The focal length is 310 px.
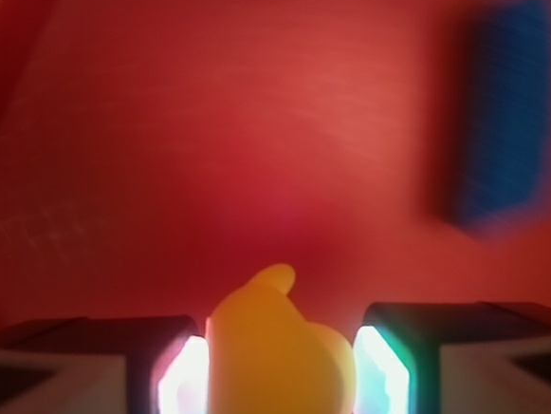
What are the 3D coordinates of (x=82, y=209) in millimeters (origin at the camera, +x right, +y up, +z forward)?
(-65, -1, 102)

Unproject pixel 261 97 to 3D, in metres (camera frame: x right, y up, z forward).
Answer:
(-0.005, 0.036, 0.103)

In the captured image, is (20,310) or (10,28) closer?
(10,28)

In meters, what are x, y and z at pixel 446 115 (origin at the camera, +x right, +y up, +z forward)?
(0.059, 0.031, 0.106)

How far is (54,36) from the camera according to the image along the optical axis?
88 mm

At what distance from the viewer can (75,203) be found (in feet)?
0.332

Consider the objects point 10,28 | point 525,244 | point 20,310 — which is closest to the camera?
point 10,28

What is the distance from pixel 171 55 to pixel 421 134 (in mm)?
88

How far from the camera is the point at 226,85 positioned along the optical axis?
10.0 cm

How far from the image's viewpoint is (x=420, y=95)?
10.8 cm

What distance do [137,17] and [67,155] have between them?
48 mm

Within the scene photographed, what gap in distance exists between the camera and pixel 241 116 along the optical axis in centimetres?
10.3

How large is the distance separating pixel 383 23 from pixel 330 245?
0.078 m

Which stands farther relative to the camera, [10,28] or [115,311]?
[115,311]

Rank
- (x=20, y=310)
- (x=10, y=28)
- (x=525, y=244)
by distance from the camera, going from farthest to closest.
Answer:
1. (x=525, y=244)
2. (x=20, y=310)
3. (x=10, y=28)

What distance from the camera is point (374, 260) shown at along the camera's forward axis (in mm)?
123

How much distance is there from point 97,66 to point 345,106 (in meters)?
0.080

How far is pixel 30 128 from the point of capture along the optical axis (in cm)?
9.4

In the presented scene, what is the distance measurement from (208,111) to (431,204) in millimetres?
88

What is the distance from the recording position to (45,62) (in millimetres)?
90

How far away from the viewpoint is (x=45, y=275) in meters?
0.105

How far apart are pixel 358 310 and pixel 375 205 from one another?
0.142 ft
